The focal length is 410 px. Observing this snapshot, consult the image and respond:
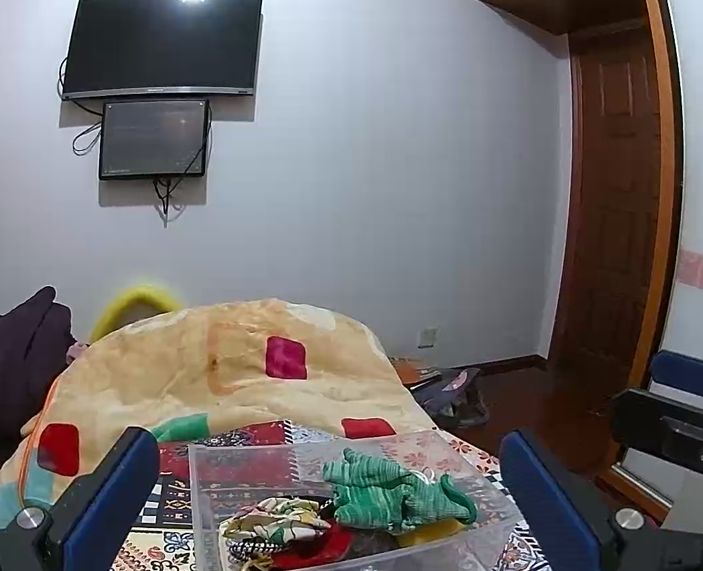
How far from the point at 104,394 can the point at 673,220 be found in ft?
5.050

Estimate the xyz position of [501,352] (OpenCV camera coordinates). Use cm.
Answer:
(85.8, 36.8, 221.9)

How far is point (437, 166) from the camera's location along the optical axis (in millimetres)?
1803

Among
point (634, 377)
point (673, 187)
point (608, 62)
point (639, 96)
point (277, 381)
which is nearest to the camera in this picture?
point (277, 381)

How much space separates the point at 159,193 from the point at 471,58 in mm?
1558

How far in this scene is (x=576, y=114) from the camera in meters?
1.956

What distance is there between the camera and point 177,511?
33.4cm

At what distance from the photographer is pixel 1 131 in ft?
3.476

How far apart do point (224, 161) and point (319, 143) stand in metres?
0.381

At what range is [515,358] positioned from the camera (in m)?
2.274

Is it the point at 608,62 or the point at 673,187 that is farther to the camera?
the point at 608,62

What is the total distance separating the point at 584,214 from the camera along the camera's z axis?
1.996 metres

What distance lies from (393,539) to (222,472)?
173mm

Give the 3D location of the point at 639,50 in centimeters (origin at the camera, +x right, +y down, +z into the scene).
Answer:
(148.3, -122.9, 146.4)

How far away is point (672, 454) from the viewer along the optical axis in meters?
0.089

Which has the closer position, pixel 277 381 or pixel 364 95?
pixel 277 381

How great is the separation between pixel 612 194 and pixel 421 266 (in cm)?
111.3

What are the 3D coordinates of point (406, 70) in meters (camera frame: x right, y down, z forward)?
(0.251, -0.960, 1.647)

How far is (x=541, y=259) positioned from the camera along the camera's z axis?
7.173 ft

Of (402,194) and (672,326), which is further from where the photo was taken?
(402,194)

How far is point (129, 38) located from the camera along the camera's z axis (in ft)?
3.722

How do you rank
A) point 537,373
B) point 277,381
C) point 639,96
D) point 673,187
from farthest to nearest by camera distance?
point 537,373 → point 639,96 → point 673,187 → point 277,381

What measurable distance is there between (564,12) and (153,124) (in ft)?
6.821
